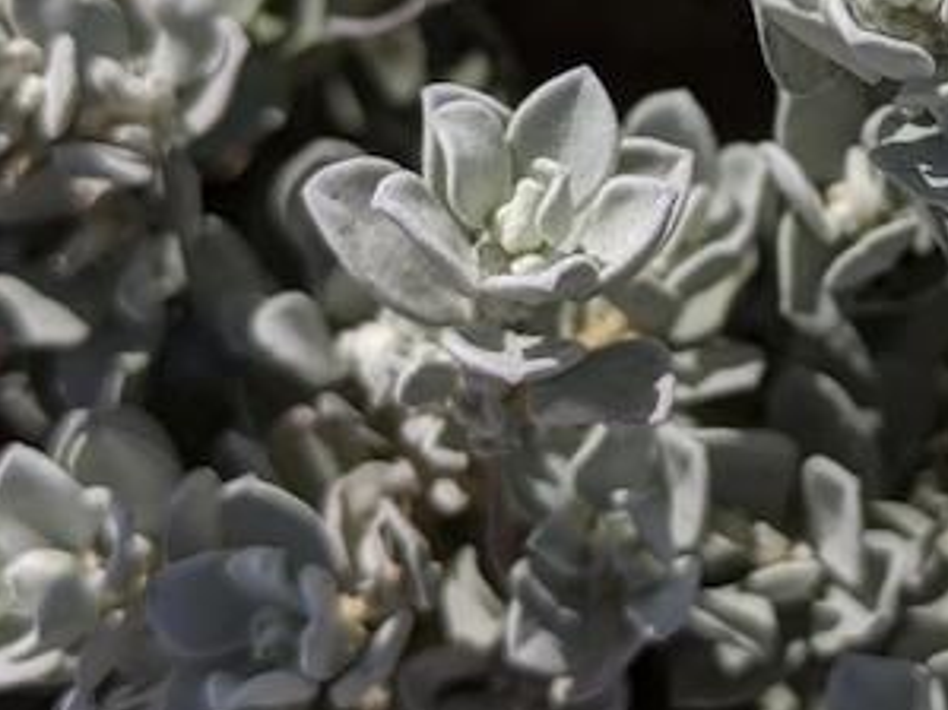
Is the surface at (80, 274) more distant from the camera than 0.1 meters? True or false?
true
